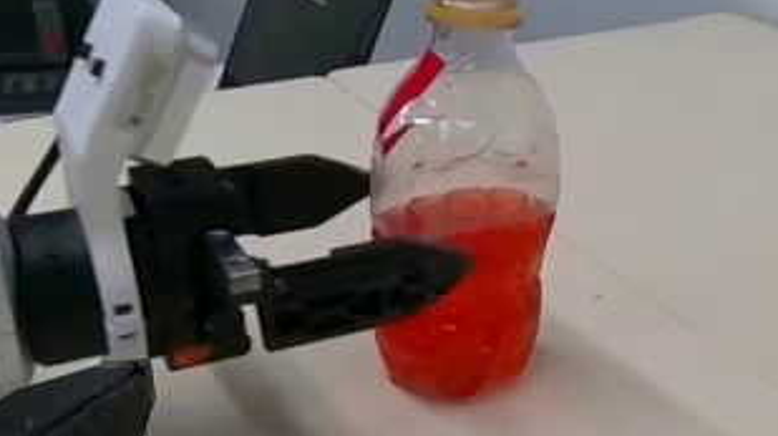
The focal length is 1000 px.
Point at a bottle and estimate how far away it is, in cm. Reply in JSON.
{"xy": [464, 144], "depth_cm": 32.2}
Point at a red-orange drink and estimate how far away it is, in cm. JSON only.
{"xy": [464, 346], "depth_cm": 35.5}
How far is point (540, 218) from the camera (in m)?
0.351
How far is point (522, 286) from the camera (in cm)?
35.7
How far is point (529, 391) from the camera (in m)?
0.379
